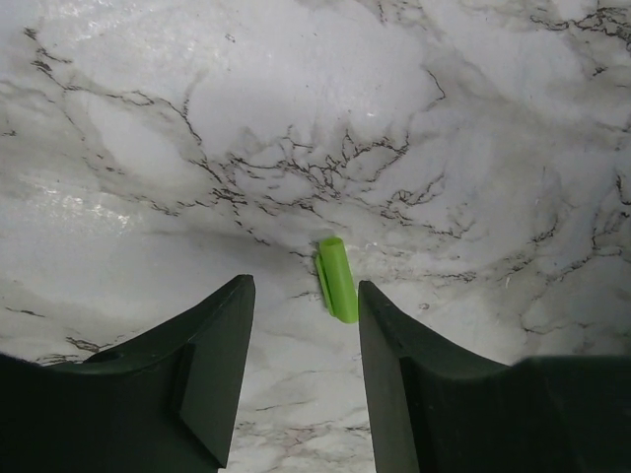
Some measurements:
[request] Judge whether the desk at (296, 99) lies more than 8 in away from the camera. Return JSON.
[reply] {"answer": false}
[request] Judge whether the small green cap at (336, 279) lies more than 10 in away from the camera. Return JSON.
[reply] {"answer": false}
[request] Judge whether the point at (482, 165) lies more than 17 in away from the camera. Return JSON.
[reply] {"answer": false}
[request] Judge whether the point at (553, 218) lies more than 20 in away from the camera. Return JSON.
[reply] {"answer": false}
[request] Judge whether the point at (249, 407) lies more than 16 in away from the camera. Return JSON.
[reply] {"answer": false}
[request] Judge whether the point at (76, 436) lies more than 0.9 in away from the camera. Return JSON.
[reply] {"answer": true}
